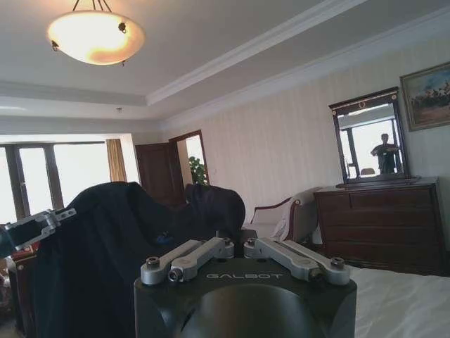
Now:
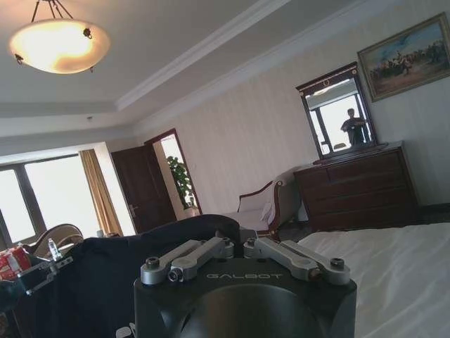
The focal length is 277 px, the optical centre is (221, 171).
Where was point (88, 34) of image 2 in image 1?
[122, 29]
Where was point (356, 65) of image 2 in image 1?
[397, 90]
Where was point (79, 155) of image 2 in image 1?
[105, 143]
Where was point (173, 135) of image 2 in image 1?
[198, 136]
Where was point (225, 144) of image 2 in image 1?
[248, 153]
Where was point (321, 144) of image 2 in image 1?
[348, 166]
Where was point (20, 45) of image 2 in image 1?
[57, 32]
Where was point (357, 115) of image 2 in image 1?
[391, 142]
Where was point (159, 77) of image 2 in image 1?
[192, 77]
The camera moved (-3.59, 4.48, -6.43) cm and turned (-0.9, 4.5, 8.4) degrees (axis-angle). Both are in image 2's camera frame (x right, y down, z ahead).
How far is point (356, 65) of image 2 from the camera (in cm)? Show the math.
In image 1: (397, 90)
Lens distortion: small
Corrected for the turn = (397, 90) rotated by (0.9, -4.5, -8.4) degrees = (356, 66)
Shift in y = 66 − 65 = 1 px, too small to triangulate
Estimated depth ≈ 309.2 cm
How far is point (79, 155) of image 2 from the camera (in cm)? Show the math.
In image 1: (105, 143)
Lens distortion: small
Corrected for the turn = (105, 143) rotated by (0.9, -4.5, -8.4) degrees = (75, 157)
Shift in x = 75 − 79 = -4 px, too small to triangulate
Estimated depth ≈ 534.6 cm
